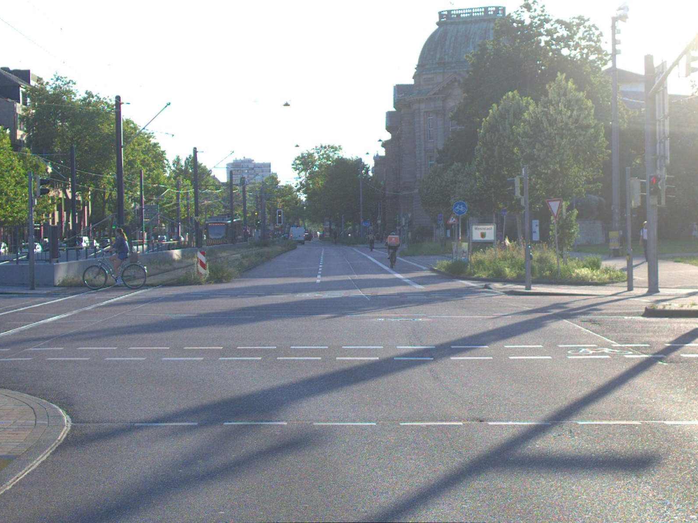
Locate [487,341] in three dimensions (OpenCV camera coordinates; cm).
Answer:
(194, 112, 2099)

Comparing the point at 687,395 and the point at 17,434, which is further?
the point at 687,395

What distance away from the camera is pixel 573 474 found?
9.55m

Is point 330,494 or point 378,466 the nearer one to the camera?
point 330,494

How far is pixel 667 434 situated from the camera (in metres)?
11.4

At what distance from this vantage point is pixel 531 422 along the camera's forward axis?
12.3 m

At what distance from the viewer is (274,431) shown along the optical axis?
11547 millimetres

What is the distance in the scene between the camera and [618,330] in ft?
76.5

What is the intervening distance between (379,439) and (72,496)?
311 cm

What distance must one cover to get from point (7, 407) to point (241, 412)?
6.79 ft

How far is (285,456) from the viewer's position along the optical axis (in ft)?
34.0

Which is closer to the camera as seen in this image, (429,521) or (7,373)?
(429,521)

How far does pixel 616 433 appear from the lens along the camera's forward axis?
37.7 feet

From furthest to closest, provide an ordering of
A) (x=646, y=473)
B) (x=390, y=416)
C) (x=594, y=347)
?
(x=594, y=347) → (x=390, y=416) → (x=646, y=473)

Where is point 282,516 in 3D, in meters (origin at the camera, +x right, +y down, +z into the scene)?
(-0.36, 1.38, 8.13)

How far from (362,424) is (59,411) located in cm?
264

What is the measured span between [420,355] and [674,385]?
4.45m

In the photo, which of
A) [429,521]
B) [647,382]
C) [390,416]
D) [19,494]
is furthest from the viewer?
[647,382]

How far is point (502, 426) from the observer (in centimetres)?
1192

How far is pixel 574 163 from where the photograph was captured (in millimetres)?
55496

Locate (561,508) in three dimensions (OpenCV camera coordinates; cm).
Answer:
(119, 137, 836)

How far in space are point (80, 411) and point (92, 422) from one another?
2.75ft

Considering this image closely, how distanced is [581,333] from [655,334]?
110 cm
